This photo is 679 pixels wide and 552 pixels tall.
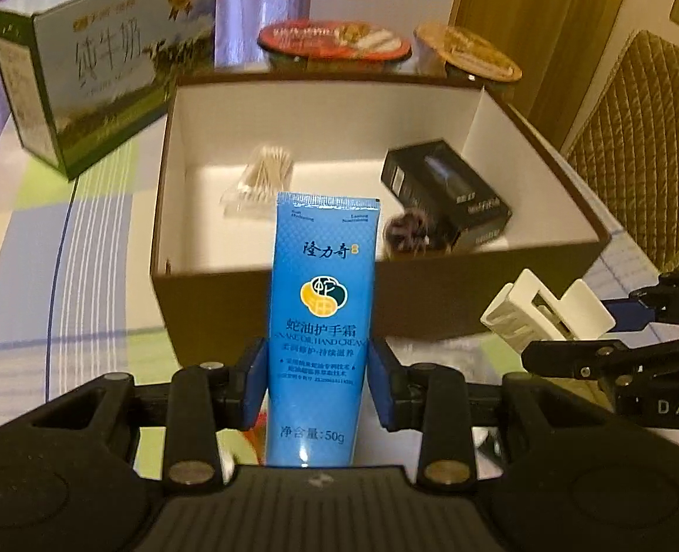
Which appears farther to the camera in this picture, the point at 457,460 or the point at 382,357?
the point at 382,357

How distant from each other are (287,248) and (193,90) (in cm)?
32.6

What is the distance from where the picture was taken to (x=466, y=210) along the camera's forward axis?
1.319 feet

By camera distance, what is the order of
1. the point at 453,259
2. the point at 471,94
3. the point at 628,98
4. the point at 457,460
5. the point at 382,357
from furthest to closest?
1. the point at 628,98
2. the point at 471,94
3. the point at 453,259
4. the point at 382,357
5. the point at 457,460

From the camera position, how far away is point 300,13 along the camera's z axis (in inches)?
48.99

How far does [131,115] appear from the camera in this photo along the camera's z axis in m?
0.454

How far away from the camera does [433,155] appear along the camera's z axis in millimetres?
448

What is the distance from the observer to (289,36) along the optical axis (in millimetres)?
508

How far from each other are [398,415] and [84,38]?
1.451 ft

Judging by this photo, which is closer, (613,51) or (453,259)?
(453,259)

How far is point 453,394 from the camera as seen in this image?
87 millimetres

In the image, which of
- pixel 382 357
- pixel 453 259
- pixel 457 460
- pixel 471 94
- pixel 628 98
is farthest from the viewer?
pixel 628 98

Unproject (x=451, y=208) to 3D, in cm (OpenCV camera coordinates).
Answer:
(10.7, -6.4, 40.1)

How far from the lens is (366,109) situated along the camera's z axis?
0.434 m

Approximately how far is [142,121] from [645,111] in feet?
2.999

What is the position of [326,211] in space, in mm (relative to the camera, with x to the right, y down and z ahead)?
(-4, -19, 129)

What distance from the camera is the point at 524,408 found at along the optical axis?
79mm

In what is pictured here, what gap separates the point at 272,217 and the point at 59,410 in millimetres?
353

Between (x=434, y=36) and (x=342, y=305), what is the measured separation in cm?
60.7

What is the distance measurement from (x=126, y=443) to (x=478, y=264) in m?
0.231

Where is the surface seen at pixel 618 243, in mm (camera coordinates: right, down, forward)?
(329, -31, 432)

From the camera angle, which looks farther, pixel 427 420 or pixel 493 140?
pixel 493 140

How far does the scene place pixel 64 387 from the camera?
0.285 metres
